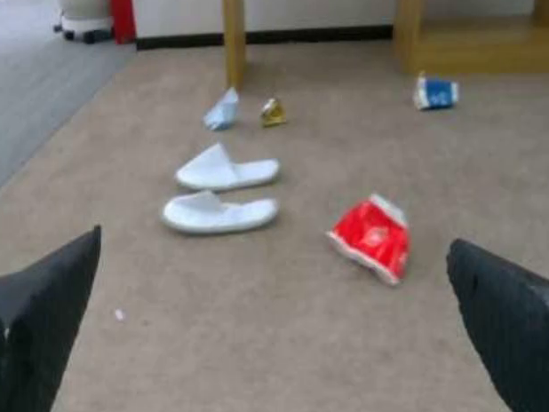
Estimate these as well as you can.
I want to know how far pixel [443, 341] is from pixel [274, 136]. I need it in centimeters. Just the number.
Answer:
73.5
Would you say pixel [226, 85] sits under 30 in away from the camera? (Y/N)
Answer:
N
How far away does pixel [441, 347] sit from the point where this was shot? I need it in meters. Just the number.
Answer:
0.668
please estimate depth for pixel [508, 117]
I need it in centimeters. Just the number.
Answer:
131.8
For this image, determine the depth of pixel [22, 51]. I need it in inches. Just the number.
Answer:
90.3
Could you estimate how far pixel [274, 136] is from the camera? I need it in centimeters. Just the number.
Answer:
129.2
